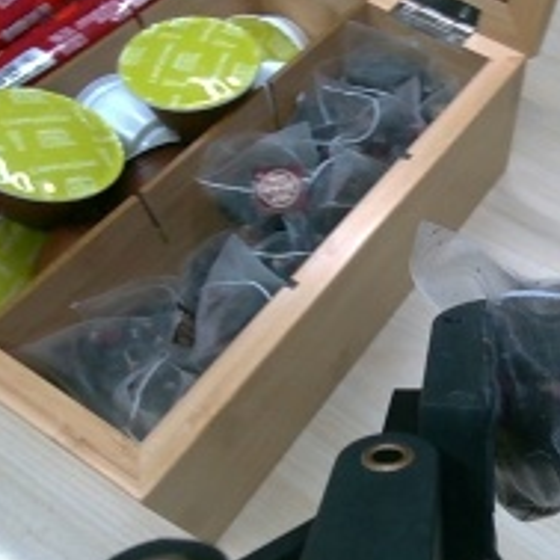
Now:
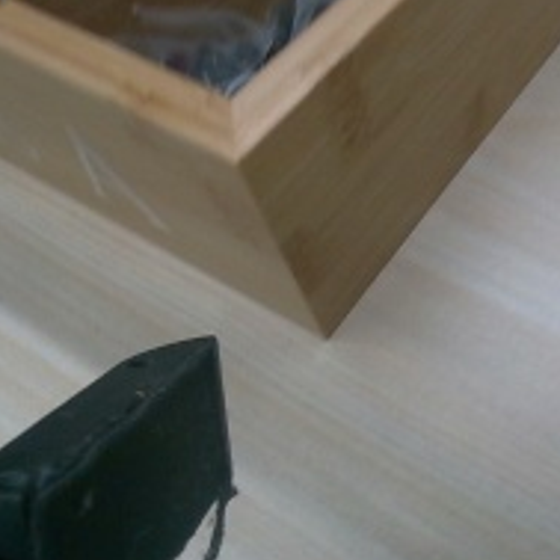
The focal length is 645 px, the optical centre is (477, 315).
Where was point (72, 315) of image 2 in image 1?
[9, 518]
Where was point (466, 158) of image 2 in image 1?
[334, 388]
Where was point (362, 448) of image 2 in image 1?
out of view
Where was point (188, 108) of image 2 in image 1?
[108, 452]
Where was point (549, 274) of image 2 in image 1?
hidden
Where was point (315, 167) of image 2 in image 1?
[200, 470]
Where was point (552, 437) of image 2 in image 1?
out of view
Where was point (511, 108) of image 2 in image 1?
[375, 340]
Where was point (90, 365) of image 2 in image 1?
out of view
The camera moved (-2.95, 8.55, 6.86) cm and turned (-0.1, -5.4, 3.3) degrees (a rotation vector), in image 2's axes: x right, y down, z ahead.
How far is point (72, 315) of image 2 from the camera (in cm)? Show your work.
In image 1: (9, 518)
Lens distortion: small
Corrected for the turn = (9, 518) rotated by (0.1, 5.4, -3.3) degrees = (108, 528)
Parallax in y = 528 - 315 = 213 px
Pixels from centre = 528 - 315 = 213 px
Depth = (focal length × move down - pixels from centre × move ahead) / parallax = (645 × 8.55 - 213 × 6.86) / 213 = (5514.75 - 1461.18) / 213 = 4053.57 / 213 = 19.0 cm
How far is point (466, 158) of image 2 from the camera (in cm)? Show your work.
In image 1: (334, 388)
Lens distortion: small
Corrected for the turn = (334, 388) rotated by (0.1, 5.4, -3.3) degrees = (401, 392)
Parallax in y = 392 - 158 = 234 px
Pixels from centre = 392 - 315 = 77 px
Depth = (focal length × move down - pixels from centre × move ahead) / parallax = (645 × 8.55 - 77 × 6.86) / 234 = (5514.75 - 528.22) / 234 = 4986.53 / 234 = 21.3 cm
